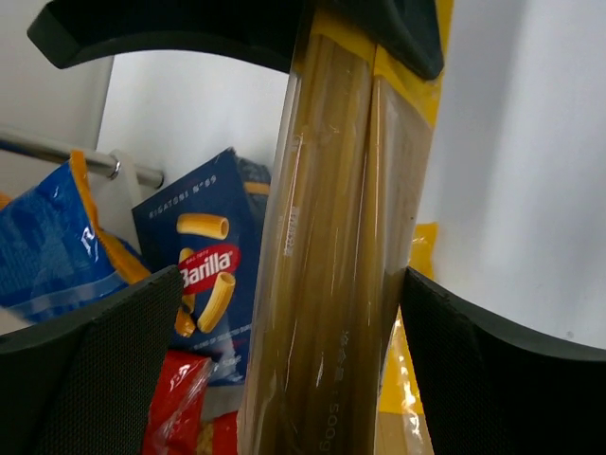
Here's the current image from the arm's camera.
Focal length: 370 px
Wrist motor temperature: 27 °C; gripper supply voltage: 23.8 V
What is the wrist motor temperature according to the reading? 27 °C
so is the blue bag at 57,246 left of the tool tip or what Yep
How far away does the blue bag at 57,246 sit from the point where this was shot? Answer in a sentence. From where the picture was taken, the blue bag at 57,246 is about 30.5 cm away.
Measured only along the gripper's pointing direction, how far away from the fingertips is the dark-blue Barilla box at 204,265? Answer in a sentence. Projected onto the approach axis, the distance from the fingertips to the dark-blue Barilla box at 204,265 comes to 11.2 cm.
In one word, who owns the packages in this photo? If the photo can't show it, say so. Unknown
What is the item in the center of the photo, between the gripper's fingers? A shiny plastic package
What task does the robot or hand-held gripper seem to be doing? Picking up a packaged item
